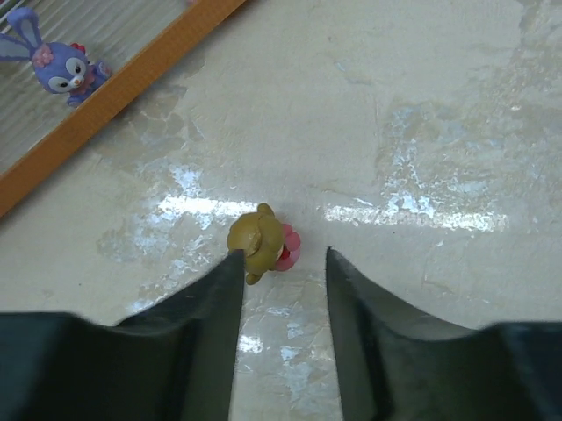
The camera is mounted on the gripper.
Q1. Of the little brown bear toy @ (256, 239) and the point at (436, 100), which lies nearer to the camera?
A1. little brown bear toy @ (256, 239)

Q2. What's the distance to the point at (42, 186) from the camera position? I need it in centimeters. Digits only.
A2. 28.4

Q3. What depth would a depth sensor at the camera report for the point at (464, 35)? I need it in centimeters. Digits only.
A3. 23.1

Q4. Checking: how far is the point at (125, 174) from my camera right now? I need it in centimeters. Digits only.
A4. 27.0

